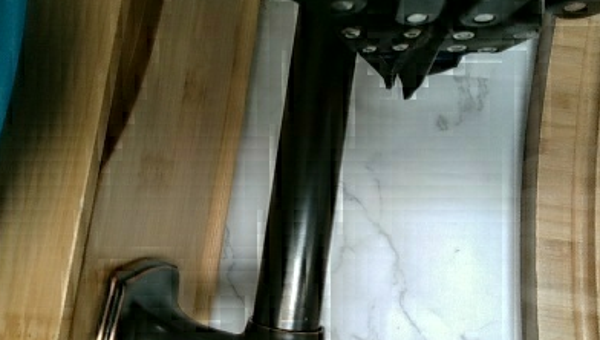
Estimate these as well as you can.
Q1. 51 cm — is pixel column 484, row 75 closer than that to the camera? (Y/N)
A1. Y

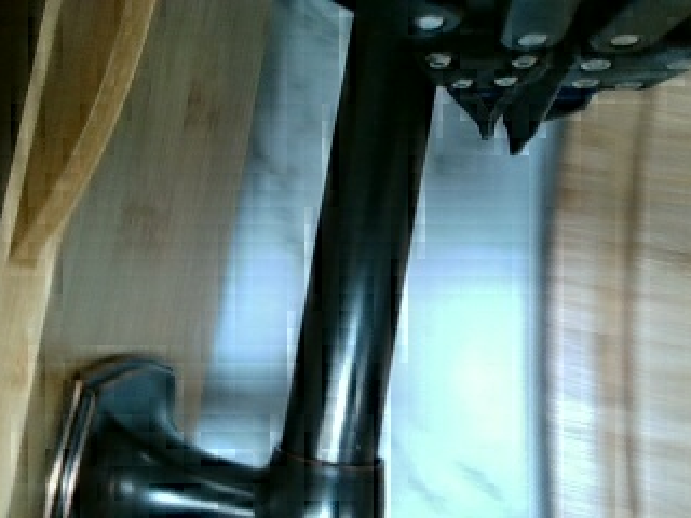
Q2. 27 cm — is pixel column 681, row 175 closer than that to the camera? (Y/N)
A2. Y

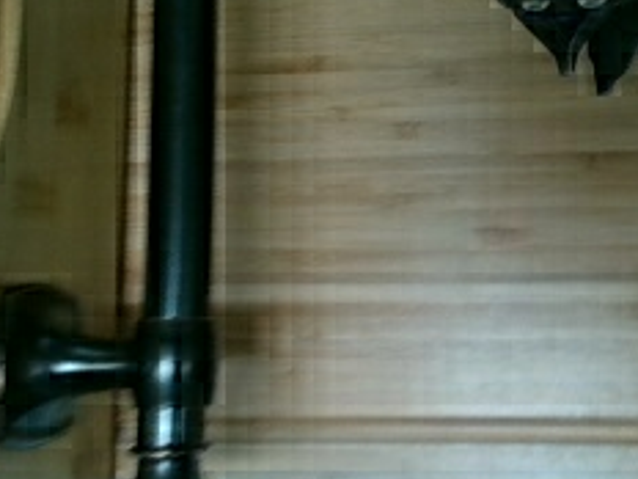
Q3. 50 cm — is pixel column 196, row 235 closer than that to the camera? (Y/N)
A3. Y

